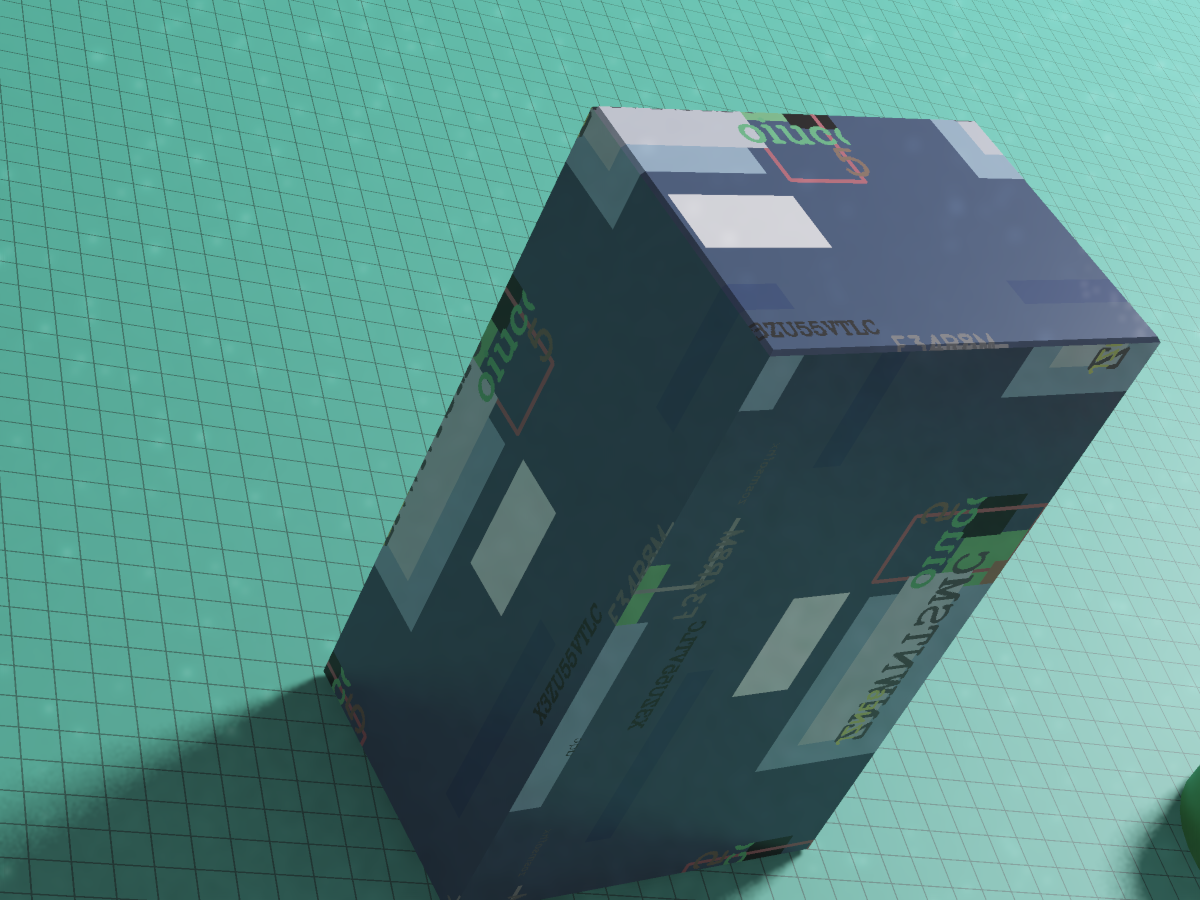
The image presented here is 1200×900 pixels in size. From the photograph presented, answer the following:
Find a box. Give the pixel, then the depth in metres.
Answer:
[720,491], 0.429 metres

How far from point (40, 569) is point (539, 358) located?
0.132 m

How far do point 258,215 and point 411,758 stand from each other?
0.647ft

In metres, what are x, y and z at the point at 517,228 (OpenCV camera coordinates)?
(-0.023, -0.062, 0.692)

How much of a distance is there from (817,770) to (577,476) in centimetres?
11.0

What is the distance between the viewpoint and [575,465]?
0.453m

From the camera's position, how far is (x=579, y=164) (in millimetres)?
447

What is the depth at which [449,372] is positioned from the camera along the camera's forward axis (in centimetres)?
63.1

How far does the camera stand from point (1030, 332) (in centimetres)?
44.4

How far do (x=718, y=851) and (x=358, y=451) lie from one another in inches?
5.34

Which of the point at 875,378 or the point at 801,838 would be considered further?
the point at 801,838

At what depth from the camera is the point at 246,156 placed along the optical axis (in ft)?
2.186

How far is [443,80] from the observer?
736 millimetres

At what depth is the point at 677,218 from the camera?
1.395 feet

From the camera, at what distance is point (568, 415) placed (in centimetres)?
45.4

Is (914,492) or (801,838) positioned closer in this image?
(914,492)

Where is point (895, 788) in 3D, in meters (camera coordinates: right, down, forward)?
(0.070, 0.080, 0.580)

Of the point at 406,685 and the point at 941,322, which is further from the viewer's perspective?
the point at 406,685
